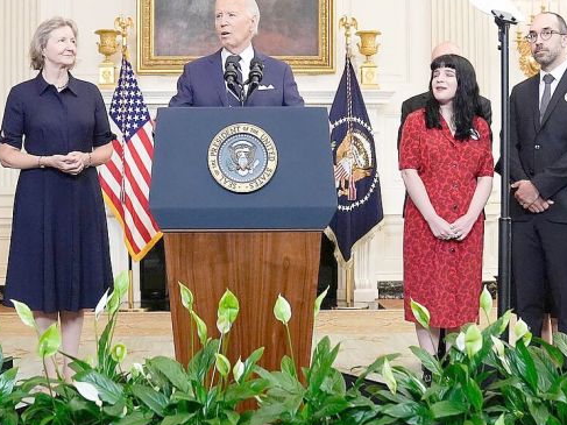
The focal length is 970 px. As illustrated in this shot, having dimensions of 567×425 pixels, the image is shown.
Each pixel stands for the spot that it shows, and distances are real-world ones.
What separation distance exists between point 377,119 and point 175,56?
177cm

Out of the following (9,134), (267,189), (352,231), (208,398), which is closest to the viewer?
(208,398)

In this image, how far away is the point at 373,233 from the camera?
7.50 meters

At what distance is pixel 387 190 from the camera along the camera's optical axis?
8273 millimetres

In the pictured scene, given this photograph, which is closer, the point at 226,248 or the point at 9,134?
the point at 226,248

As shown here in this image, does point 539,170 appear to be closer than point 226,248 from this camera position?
No

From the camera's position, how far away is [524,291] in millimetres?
4189

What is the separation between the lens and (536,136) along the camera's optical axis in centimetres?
428

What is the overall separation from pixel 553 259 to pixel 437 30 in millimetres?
4528

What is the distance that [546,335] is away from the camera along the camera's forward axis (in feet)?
14.8

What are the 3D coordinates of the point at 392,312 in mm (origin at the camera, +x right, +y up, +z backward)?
(830, -759, -7352)

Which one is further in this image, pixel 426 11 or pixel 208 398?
pixel 426 11

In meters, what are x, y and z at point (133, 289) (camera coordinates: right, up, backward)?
(-1.18, -0.60, -7.65)

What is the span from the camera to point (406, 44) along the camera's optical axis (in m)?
8.37

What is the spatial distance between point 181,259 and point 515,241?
1.98 meters

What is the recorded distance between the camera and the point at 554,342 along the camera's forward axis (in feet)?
8.86

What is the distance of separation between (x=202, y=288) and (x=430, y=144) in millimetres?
1670

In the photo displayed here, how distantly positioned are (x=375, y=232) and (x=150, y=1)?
2.68m

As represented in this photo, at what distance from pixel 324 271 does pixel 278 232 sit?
16.9ft

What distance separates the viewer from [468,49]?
8336 millimetres

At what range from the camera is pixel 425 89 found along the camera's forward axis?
329 inches

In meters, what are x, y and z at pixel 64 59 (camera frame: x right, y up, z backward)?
(-0.88, 0.61, -3.91)

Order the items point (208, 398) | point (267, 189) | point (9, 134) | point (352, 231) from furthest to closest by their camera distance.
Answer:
1. point (352, 231)
2. point (9, 134)
3. point (267, 189)
4. point (208, 398)
